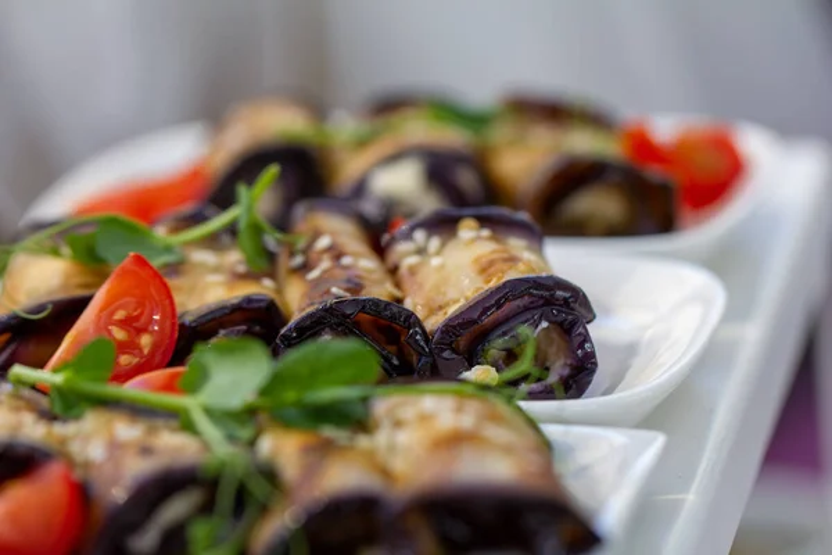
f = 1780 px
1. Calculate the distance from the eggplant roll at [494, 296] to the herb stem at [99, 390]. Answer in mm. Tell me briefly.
It comes to 92 mm.
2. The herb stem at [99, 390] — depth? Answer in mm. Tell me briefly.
Estimated at 358 mm.
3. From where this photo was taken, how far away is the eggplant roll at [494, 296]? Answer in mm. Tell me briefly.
397 mm from the camera.
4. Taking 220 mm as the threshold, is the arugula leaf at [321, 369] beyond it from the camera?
Yes
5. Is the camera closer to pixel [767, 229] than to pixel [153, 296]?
No
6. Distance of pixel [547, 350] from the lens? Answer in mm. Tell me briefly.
406 mm, roughly.
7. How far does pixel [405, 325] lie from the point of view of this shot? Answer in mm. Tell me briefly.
The camera is 402 mm from pixel [405, 325].
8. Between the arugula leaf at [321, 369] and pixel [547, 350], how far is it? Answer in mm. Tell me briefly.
They're about 70 mm apart.
